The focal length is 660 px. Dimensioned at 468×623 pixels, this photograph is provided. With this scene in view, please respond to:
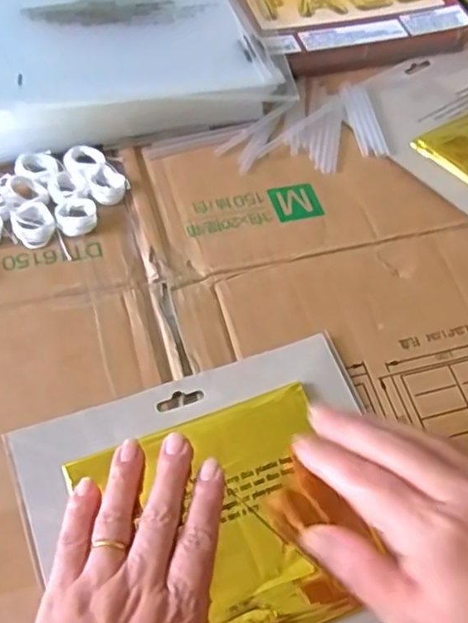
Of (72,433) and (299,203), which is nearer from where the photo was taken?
(72,433)

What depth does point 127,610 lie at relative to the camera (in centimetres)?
29.0

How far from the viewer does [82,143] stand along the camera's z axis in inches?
19.23

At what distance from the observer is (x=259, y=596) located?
0.33m

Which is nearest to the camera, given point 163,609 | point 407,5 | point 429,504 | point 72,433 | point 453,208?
point 429,504

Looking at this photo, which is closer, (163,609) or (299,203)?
(163,609)

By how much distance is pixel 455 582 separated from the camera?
0.25 meters

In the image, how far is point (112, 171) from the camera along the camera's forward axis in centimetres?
47.6

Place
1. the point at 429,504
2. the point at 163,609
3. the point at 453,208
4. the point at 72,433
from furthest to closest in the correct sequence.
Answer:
the point at 453,208
the point at 72,433
the point at 163,609
the point at 429,504

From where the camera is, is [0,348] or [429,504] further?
[0,348]

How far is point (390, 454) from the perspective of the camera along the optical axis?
0.29 metres

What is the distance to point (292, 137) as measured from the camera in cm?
51.3

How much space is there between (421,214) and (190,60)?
213 mm

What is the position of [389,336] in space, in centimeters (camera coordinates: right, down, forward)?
(9.8, 1.6, 41.6)

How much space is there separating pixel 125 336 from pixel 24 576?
14.9cm

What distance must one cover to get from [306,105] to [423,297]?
196 mm

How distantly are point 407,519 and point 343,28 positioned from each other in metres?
0.45

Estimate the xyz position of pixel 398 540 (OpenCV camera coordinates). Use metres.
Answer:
(0.067, 0.094, 0.263)

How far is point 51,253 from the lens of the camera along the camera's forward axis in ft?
1.45

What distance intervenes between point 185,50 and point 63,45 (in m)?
0.09

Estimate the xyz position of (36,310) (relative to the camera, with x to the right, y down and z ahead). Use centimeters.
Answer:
(-12.2, 0.0, 41.0)

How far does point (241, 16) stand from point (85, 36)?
128 millimetres

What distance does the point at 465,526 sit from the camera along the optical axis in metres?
0.25
